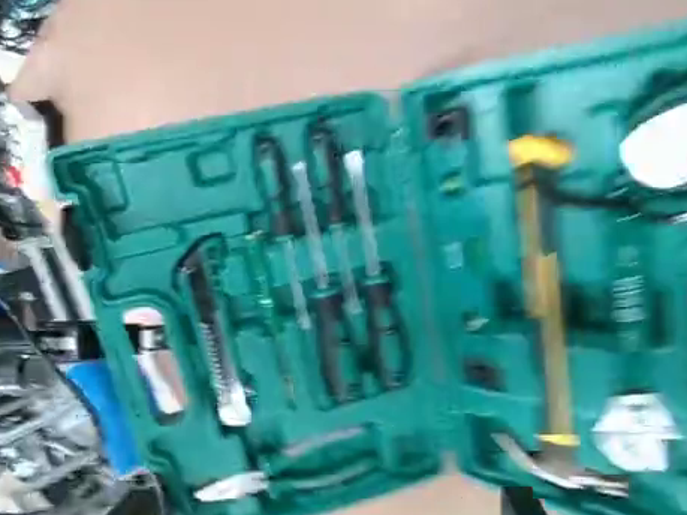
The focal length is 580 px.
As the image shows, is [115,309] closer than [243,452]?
Yes

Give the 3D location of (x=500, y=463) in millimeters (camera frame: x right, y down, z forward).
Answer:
(135, 177, 485)

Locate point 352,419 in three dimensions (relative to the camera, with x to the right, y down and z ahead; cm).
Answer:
(0.8, 13.5, 47.4)

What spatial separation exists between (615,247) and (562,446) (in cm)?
16.9

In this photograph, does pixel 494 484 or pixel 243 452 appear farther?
pixel 494 484

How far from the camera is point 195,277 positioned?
415mm

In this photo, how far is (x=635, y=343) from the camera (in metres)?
0.37

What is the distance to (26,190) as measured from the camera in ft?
3.50

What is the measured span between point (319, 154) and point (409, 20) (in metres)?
0.13

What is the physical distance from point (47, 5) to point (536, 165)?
86.1cm

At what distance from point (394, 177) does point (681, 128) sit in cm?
20.8

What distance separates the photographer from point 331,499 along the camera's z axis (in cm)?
46.4

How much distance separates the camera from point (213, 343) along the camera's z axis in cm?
42.4

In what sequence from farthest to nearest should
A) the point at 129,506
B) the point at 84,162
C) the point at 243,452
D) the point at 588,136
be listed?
the point at 243,452 > the point at 84,162 > the point at 588,136 > the point at 129,506

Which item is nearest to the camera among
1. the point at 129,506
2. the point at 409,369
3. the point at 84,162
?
the point at 129,506

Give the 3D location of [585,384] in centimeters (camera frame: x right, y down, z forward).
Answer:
(17.3, 9.0, 40.2)

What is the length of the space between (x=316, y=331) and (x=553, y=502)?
0.23m

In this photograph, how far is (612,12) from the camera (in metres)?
0.35

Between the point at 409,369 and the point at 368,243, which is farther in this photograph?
the point at 409,369

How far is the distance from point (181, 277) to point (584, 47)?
11.75 inches

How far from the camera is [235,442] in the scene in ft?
1.44

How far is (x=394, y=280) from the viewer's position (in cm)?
47.2

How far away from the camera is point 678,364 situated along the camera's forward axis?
13.81 inches
